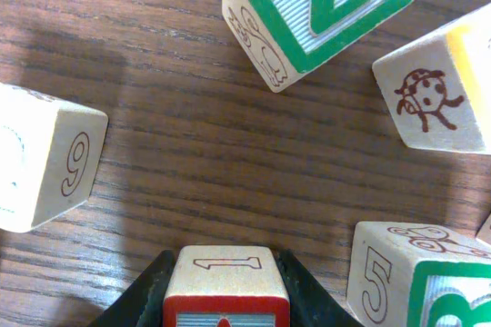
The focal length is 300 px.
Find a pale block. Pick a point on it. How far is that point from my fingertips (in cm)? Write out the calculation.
Where the fingertips would meet: at (218, 268), depth ≈ 9.5 cm
Pale block: at (225, 291), depth ≈ 6.9 cm
Ahead = object depth - fingertip depth = 6.9 - 9.5 = -2.6 cm
Right of the fingertips ≈ 0.2 cm
Down from the fingertips ≈ -0.4 cm
Straight-line distance = √(ahead² + right² + down²) = √((-2.6)² + 0.2² + (-0.4)²) = 2.6 cm
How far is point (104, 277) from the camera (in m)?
0.098
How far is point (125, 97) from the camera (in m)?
0.092
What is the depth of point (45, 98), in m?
0.071
